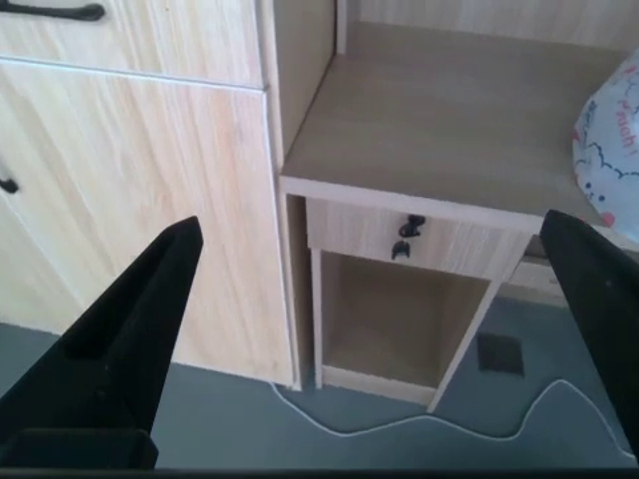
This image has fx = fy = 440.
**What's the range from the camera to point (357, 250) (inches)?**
Its depth is about 24.0 in.

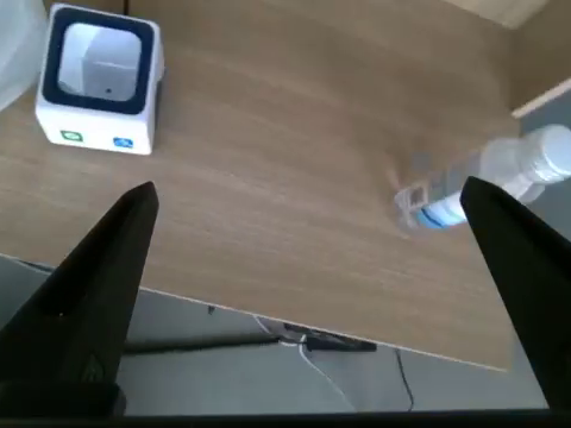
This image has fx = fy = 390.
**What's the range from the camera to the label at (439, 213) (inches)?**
Its depth is about 15.8 in.

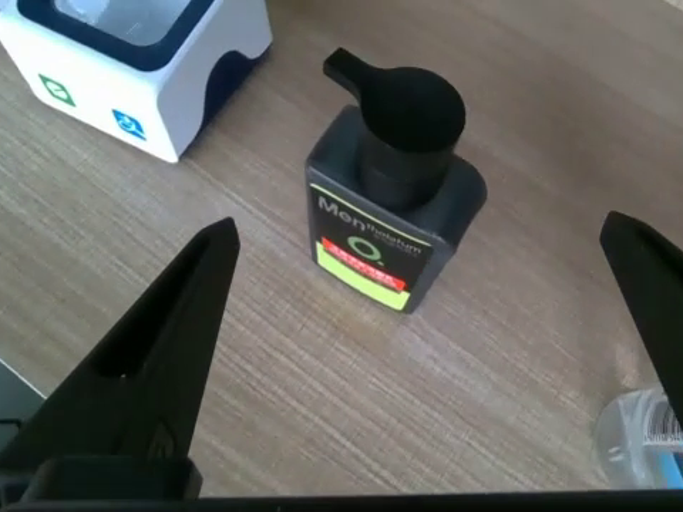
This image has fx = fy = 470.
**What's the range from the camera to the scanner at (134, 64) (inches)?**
Its depth is about 9.2 in.

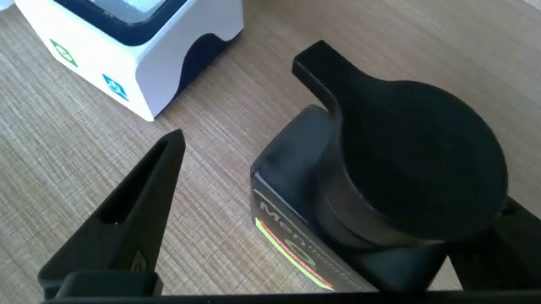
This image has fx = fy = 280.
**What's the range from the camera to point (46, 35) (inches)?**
Its depth is about 6.8 in.

